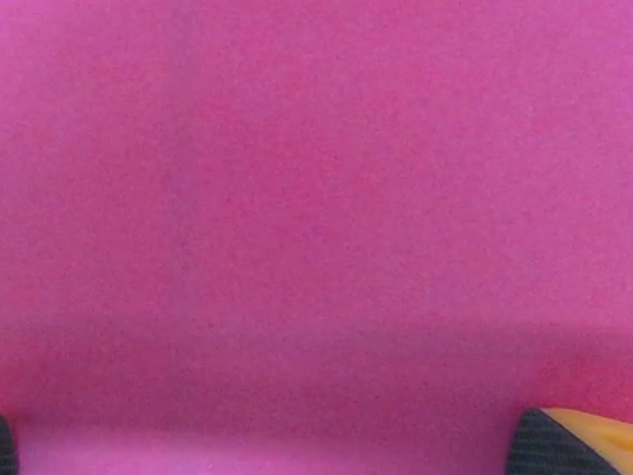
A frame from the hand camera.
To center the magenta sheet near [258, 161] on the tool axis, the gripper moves 0.1 cm to the left and 3.8 cm up.
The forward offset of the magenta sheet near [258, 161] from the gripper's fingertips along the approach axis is 1.3 cm.
